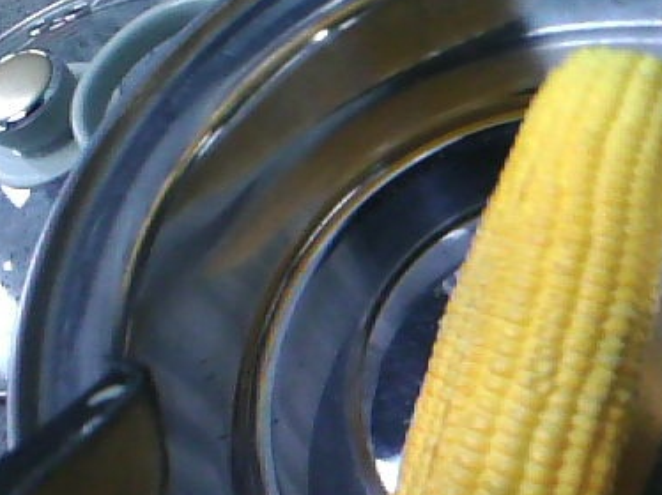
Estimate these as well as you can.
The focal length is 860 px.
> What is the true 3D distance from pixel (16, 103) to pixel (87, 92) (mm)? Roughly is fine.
Roughly 31 mm in a straight line.
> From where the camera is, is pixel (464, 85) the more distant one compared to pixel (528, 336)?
yes
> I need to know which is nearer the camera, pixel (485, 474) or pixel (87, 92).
pixel (485, 474)
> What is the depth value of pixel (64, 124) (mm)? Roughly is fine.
400 mm or so.
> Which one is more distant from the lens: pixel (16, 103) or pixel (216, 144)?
Pixel (16, 103) lies farther out.
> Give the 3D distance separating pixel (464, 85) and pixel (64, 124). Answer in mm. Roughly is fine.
About 204 mm.
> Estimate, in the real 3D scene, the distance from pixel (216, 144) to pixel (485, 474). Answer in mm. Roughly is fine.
About 127 mm, straight-line.
